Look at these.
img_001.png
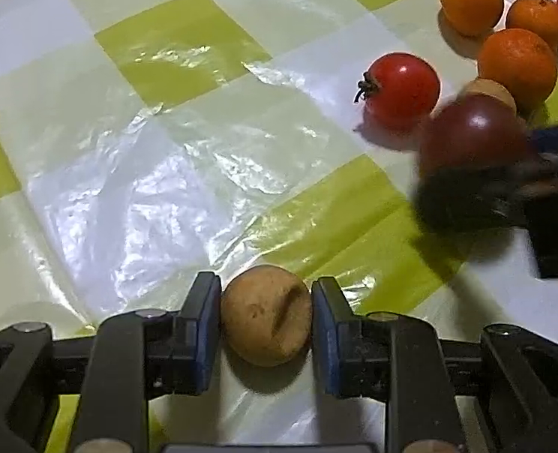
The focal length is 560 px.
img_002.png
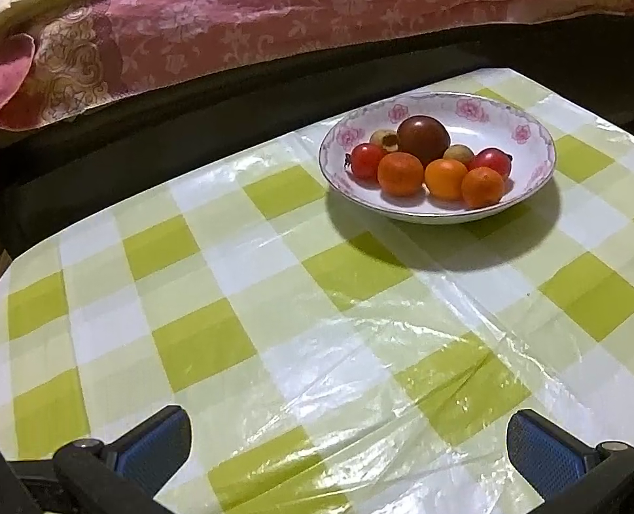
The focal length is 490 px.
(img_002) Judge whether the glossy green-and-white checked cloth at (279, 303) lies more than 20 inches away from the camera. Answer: no
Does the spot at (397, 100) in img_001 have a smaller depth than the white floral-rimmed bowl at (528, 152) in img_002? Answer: yes
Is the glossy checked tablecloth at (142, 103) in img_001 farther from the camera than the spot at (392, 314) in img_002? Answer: no
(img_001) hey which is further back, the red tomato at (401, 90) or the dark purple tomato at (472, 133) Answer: the red tomato
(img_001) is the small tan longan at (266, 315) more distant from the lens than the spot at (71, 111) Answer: no
